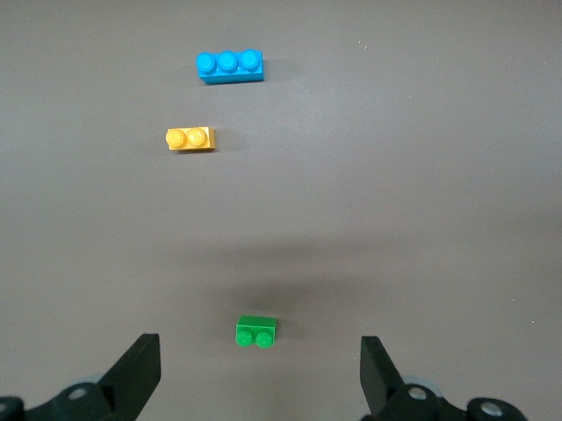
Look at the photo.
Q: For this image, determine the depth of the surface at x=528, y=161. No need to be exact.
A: 54 centimeters.
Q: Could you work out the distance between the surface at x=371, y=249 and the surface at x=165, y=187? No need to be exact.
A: 36 centimeters.
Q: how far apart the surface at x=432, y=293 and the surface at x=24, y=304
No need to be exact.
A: 71 centimeters.
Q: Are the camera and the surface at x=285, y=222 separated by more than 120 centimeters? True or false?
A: False.
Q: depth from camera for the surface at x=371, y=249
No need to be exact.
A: 56 centimeters.
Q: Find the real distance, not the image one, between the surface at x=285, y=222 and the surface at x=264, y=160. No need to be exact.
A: 11 centimeters.
